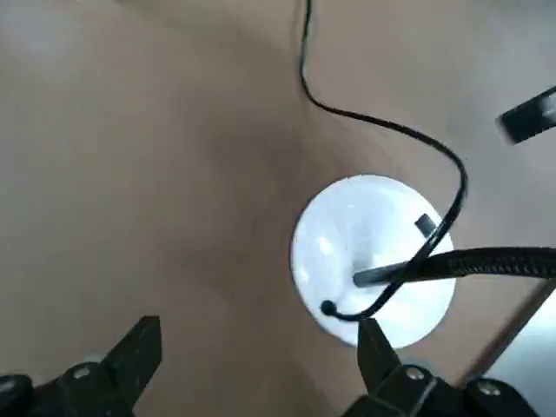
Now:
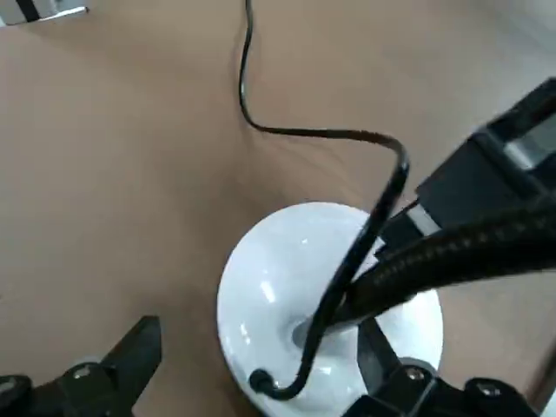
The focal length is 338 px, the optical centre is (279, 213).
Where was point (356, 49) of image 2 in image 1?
[403, 24]
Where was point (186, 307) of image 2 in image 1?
[272, 254]
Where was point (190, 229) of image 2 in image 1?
[270, 194]
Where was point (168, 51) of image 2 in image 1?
[236, 26]
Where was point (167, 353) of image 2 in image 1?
[261, 286]
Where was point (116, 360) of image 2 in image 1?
on the gripper
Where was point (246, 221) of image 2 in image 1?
[312, 187]
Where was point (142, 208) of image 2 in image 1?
[231, 175]
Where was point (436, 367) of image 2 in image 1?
[449, 301]
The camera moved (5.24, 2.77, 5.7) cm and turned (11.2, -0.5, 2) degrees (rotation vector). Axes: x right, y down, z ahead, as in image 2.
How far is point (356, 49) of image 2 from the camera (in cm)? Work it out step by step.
Same point in image 1: (403, 24)
Lens distortion: small
With the camera's turn undone = (403, 24) rotated by (-11.2, 0.5, -2) degrees = (391, 99)
Parallax in y = 99 - 49 = 50 px
Pixels from centre = 99 - 213 = -114 px
Depth = (focal length × move down - pixels from centre × move ahead) / parallax = (338 × 2.77 - (-114) × 5.7) / 50 = (936.26 - (-649.8)) / 50 = 1586.06 / 50 = 31.7 cm
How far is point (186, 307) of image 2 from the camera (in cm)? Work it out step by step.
Same point in image 1: (272, 254)
Lens distortion: small
With the camera's turn undone = (272, 254) rotated by (-11.2, 0.5, -2) degrees = (277, 324)
Parallax in x = 277 - 186 = 91 px
Pixels from centre = 277 - 279 = -2 px
Depth = (focal length × move right - pixels from centre × move ahead) / parallax = (338 × 5.24 - (-2) × 5.7) / 91 = (1771.12 - (-11.4)) / 91 = 1782.52 / 91 = 19.6 cm
